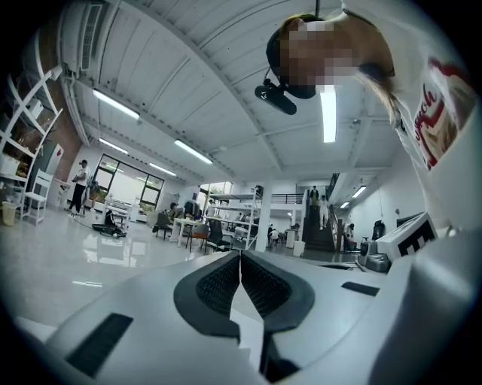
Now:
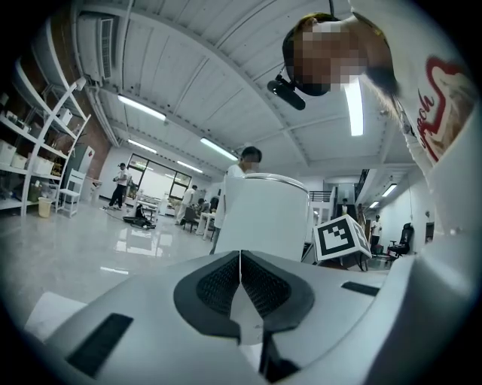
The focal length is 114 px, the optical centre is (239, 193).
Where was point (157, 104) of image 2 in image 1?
[132, 102]
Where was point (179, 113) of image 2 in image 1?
[154, 112]
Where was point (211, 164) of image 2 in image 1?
[185, 167]
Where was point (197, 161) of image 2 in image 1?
[171, 163]
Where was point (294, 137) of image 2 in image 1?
[269, 142]
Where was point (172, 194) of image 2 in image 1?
[144, 198]
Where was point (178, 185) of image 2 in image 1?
[149, 189]
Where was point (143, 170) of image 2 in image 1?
[113, 172]
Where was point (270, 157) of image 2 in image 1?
[245, 161]
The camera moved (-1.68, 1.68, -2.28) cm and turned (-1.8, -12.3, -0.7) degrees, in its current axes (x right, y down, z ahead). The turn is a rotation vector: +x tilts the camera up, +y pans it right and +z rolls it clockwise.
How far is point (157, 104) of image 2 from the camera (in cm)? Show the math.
Match in image 1: (132, 102)
Lens distortion: too large to triangulate
Depth ≈ 194.0 cm
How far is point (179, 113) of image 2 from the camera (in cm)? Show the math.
Match in image 1: (154, 112)
Lens distortion: too large to triangulate
Depth ≈ 222.0 cm
